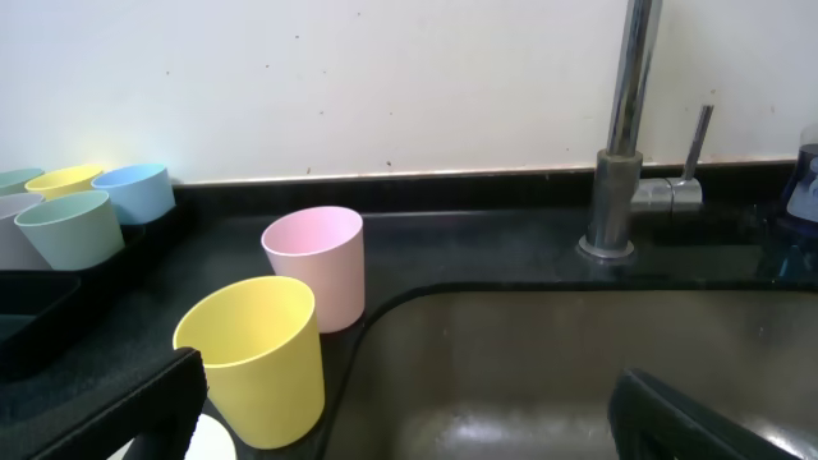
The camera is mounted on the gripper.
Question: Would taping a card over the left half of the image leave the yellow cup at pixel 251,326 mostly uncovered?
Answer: No

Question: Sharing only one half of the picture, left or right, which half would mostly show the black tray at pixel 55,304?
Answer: Left

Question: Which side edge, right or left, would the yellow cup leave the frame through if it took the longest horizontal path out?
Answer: Right

